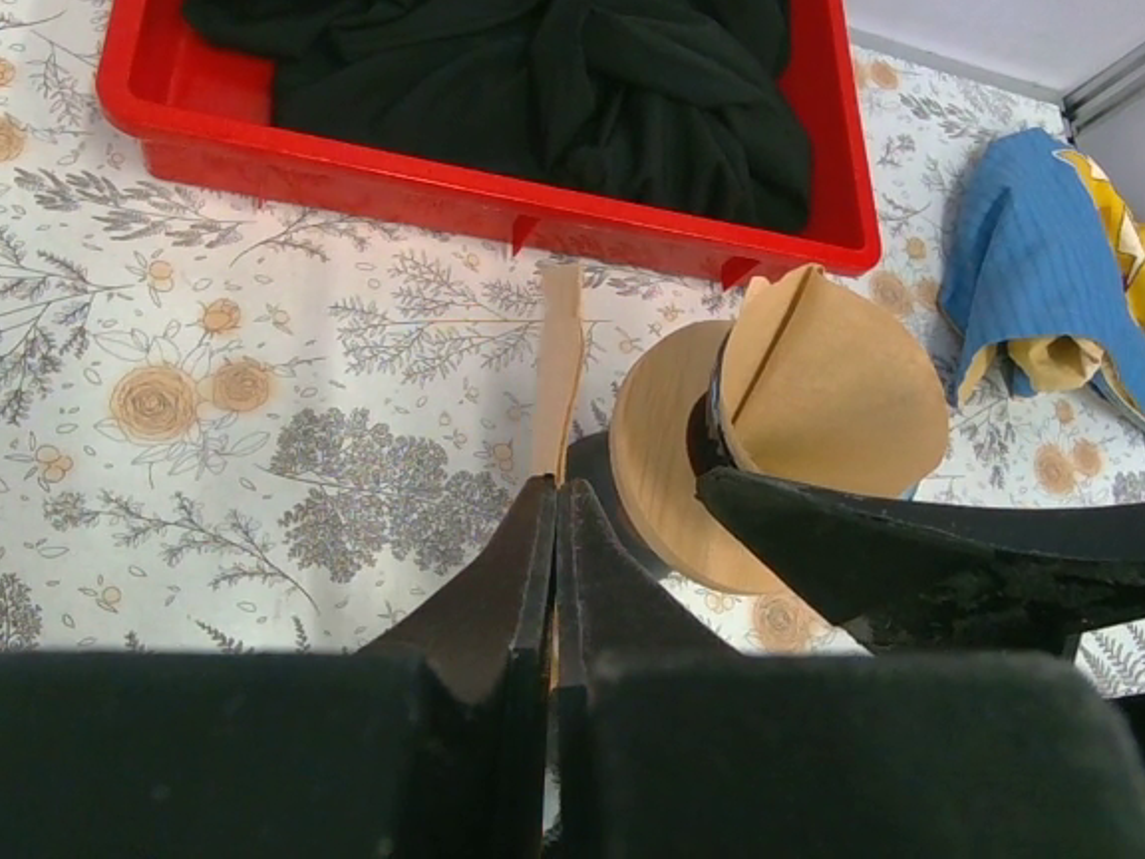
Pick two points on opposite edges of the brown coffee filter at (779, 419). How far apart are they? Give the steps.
Actual size ≈ 12.9 cm
Endpoints: (637, 532), (899, 325)
Size in the image = √((899 - 637)² + (532 - 325)²) = 334 px
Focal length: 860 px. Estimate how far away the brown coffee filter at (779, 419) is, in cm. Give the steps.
Depth = focal length × actual size / size in the image = 860 × 12.9 / 334 = 33.2 cm
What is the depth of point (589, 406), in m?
0.506
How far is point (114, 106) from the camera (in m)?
0.377
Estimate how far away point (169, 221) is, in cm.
44.8
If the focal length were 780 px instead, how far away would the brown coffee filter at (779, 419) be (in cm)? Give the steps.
Depth = focal length × actual size / size in the image = 780 × 12.9 / 334 = 30.1 cm
